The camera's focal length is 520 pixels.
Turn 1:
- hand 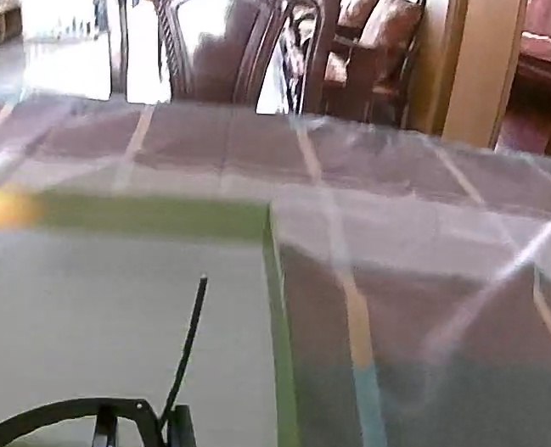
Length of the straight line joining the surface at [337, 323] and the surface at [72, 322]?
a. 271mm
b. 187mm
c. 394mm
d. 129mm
b
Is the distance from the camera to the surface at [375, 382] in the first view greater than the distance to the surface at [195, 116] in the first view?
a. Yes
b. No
b
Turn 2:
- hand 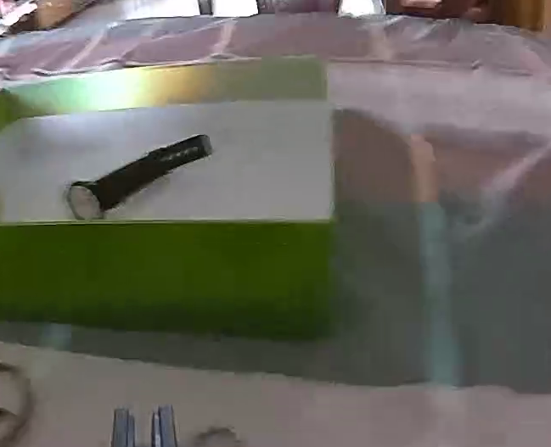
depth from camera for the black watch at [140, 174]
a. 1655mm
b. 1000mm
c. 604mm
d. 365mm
d
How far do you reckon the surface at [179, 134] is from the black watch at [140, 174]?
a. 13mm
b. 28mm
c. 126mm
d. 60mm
d
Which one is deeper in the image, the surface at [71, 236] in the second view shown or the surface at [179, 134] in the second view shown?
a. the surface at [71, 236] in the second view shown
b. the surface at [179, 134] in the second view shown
b
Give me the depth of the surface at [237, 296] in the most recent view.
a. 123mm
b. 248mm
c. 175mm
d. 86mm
b
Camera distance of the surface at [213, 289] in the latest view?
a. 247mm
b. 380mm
a
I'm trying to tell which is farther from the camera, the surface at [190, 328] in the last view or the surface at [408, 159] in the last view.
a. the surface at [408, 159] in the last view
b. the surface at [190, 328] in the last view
a
